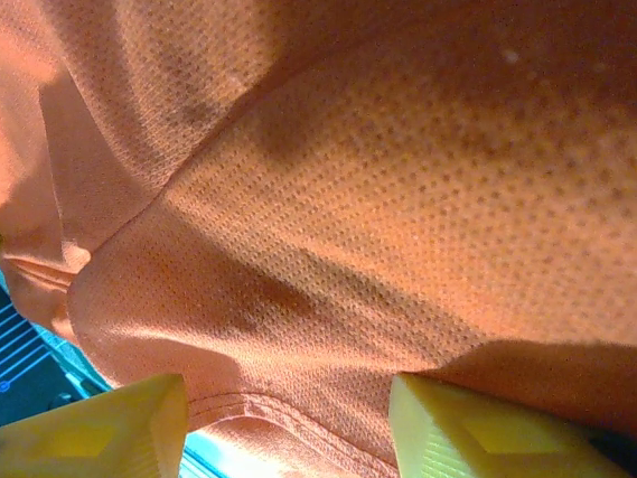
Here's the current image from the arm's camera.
Straight-line range from the fingertips to the bright orange soft-cloth t-shirt at (287, 184): 46 mm.
